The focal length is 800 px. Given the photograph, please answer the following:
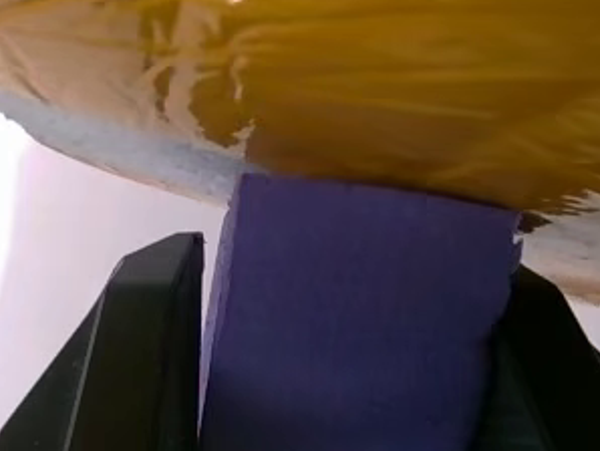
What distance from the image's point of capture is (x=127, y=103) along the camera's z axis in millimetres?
73

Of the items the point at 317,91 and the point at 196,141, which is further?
the point at 196,141

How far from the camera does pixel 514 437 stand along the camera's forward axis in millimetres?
72

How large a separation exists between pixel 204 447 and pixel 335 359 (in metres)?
0.016

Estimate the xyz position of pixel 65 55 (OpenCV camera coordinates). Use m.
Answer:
(-0.019, -0.014, 0.063)

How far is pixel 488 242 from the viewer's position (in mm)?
74

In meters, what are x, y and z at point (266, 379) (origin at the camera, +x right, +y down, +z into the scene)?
(-0.003, 0.014, 0.075)

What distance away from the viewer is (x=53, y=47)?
0.062 m

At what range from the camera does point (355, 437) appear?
0.253 ft

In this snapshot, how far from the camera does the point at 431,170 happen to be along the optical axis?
68 mm

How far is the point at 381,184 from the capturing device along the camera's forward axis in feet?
0.244

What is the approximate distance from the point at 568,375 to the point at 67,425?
1.75 inches

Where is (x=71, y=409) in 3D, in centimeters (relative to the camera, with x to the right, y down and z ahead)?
(-1.9, 1.6, 6.7)

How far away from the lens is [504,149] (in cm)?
6.2

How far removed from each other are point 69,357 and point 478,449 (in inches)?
1.58

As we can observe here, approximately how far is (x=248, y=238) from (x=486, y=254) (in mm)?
22

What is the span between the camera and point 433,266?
0.242 feet

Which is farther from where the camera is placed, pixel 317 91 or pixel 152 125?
pixel 152 125
